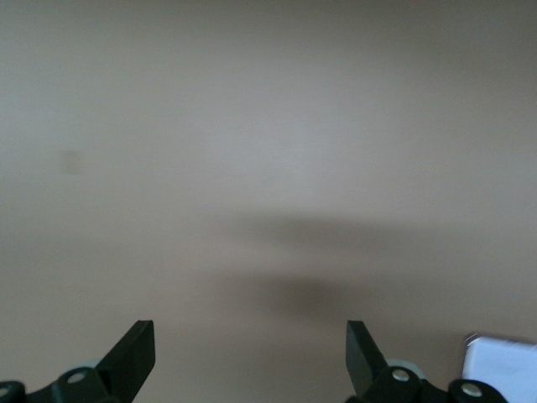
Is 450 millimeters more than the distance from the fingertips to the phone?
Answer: yes
